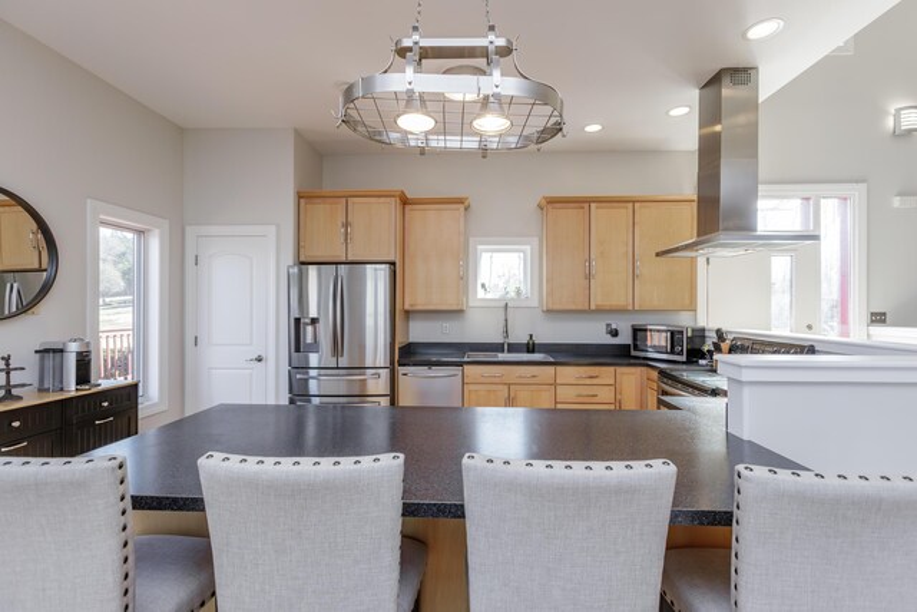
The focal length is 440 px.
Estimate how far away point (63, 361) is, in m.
2.434
